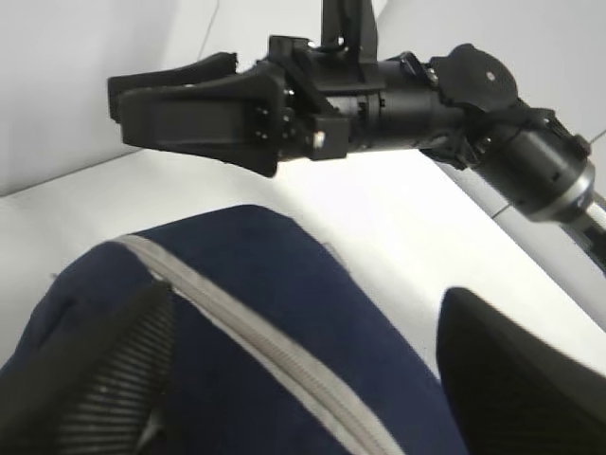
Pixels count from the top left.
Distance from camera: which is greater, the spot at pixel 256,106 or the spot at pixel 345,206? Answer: The spot at pixel 345,206
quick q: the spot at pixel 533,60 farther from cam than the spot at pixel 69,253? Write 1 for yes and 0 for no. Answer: 1
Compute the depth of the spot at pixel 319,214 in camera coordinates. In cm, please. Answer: 54.6cm
